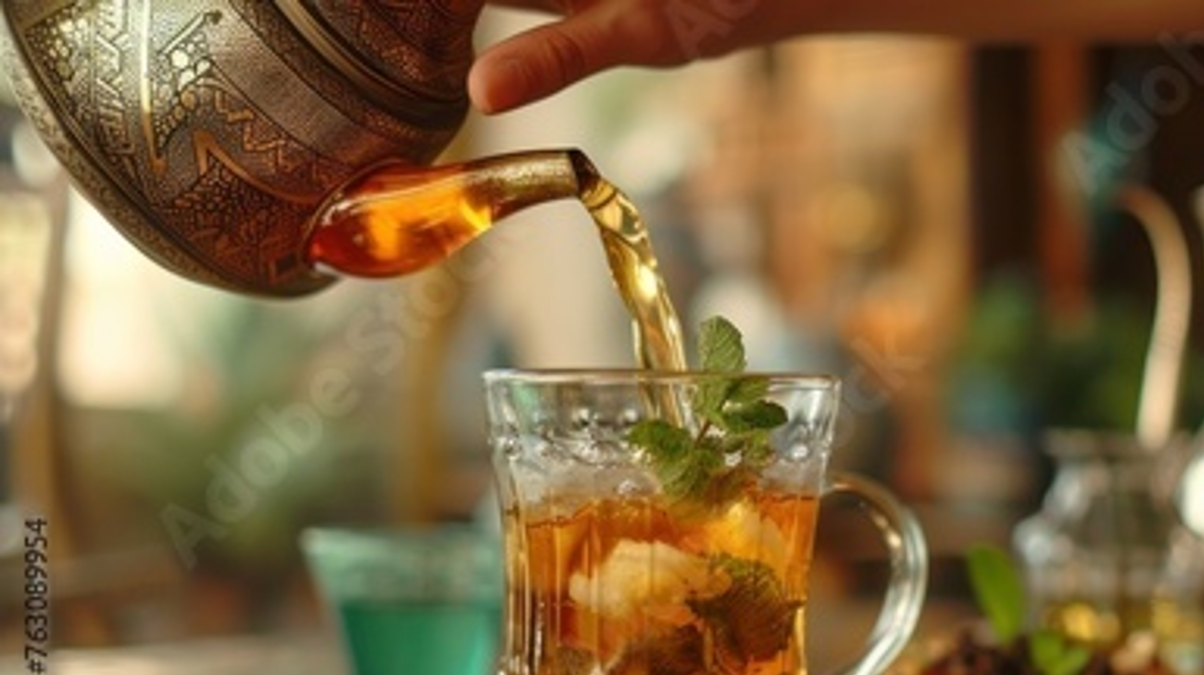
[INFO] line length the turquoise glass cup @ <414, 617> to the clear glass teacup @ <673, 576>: 22.3 cm
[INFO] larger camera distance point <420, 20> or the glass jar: the glass jar
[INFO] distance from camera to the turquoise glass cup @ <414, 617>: 105.7 cm
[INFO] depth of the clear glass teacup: 85.3 cm
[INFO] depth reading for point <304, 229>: 91.7 cm
